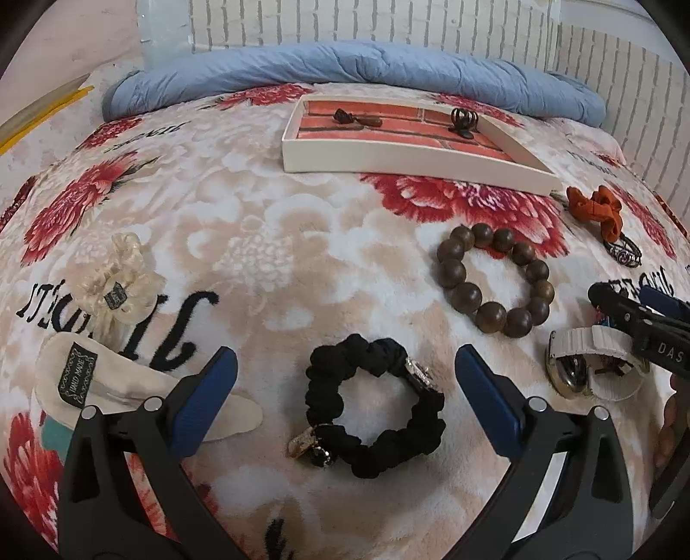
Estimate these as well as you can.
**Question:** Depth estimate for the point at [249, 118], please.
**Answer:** 37.7 cm

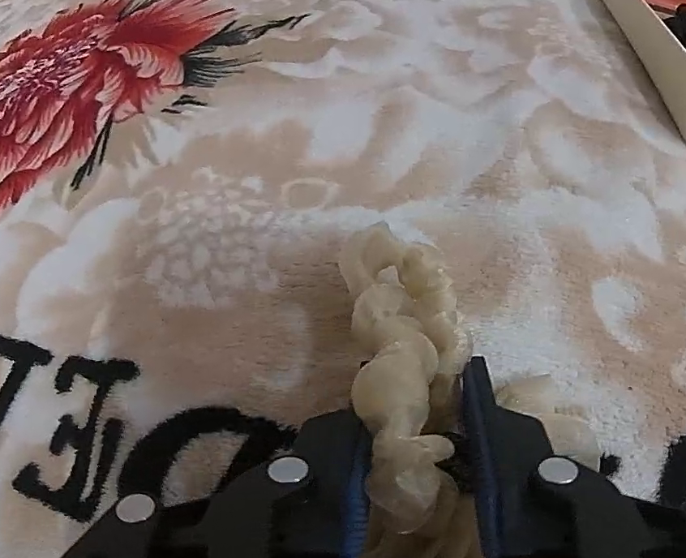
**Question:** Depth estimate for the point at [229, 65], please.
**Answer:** 24.0 cm

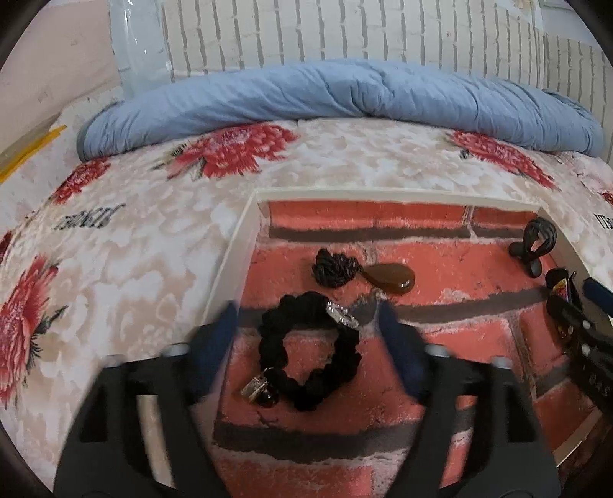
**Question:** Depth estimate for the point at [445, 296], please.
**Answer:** 14.5 cm

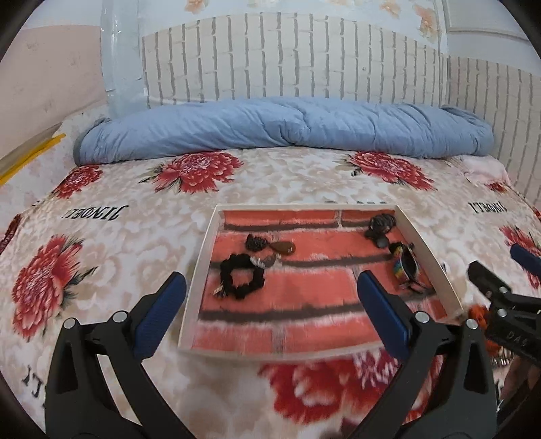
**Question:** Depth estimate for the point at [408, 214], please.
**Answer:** 36.6 cm

